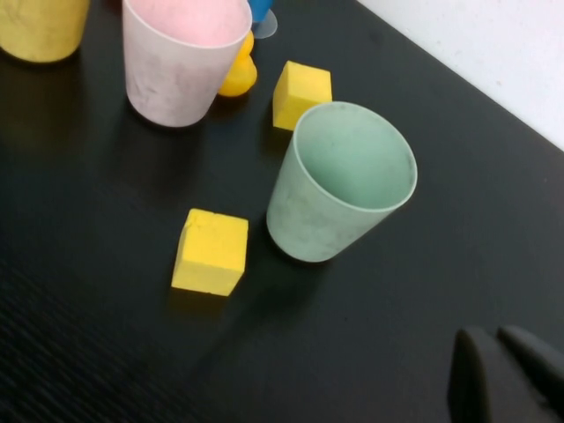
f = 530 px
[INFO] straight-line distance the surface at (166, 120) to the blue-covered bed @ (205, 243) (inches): no blue-covered bed in view
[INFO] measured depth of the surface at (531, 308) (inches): 17
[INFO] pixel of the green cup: (344, 189)
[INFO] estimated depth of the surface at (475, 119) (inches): 22
